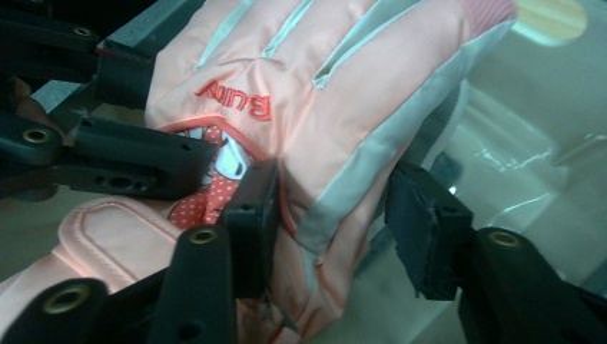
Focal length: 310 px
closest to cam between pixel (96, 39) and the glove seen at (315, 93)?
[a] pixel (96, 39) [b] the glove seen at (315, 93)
b
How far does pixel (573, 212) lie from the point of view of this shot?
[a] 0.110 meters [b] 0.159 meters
b
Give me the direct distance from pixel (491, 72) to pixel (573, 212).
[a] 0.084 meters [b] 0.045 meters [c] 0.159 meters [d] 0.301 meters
a
